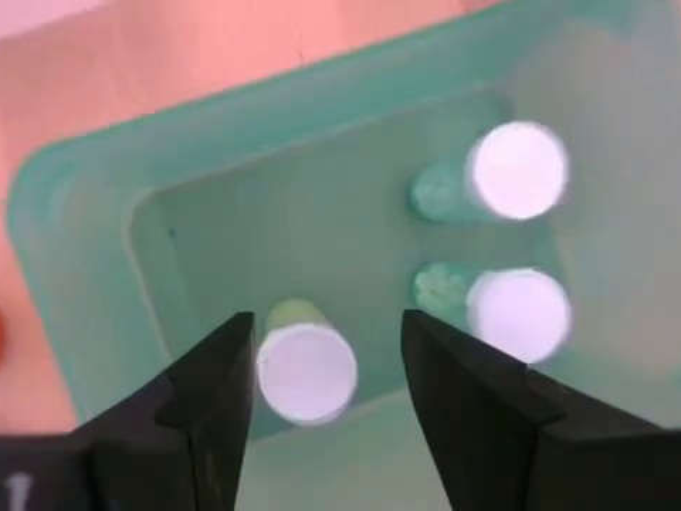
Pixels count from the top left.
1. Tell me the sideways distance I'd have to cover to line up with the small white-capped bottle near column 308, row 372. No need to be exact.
Something like 6 millimeters to the left.
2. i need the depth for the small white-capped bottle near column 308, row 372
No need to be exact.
That's 104 millimeters.
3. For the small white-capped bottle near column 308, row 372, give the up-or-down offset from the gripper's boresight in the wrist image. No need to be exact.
Looks like 6 millimeters down.
